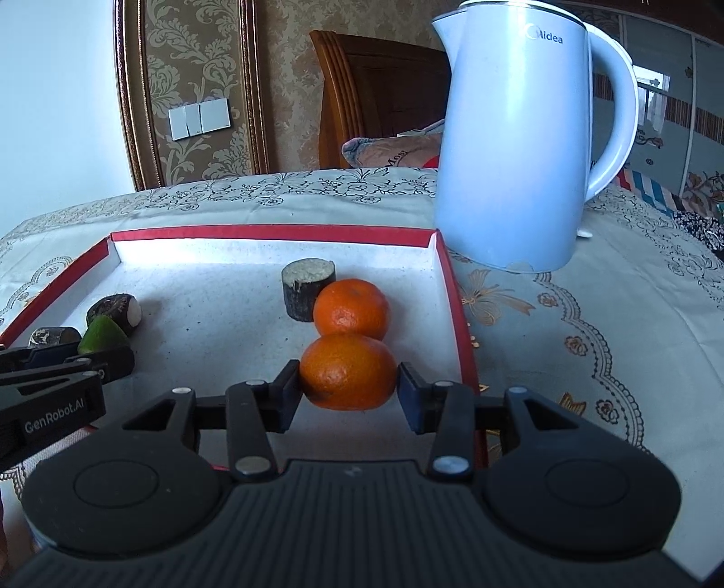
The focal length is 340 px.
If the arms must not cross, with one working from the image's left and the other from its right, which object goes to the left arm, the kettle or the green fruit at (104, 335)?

The green fruit

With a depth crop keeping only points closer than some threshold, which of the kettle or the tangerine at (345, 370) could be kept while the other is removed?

The tangerine

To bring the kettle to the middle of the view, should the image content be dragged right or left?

Left

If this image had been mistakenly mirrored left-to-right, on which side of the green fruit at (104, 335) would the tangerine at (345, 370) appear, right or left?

Left

